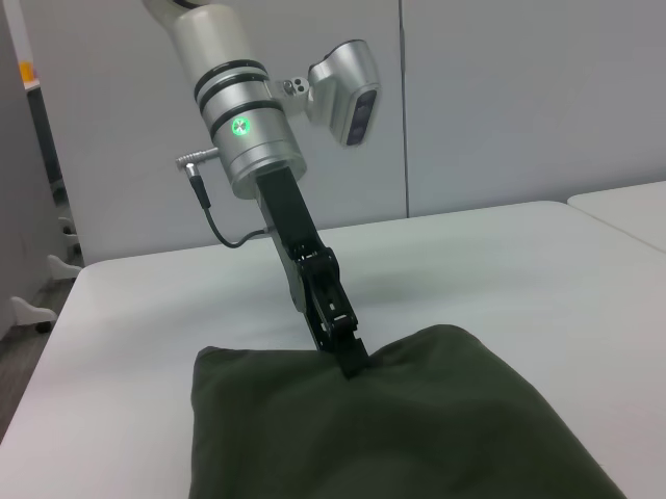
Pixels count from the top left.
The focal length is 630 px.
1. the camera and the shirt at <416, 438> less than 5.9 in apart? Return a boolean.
false
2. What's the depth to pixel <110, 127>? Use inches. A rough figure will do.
27 in
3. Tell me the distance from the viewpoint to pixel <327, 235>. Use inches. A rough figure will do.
30 in
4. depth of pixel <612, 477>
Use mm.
357 mm
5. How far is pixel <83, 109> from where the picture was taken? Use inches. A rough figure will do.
27 in
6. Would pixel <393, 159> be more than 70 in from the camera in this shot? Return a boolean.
false
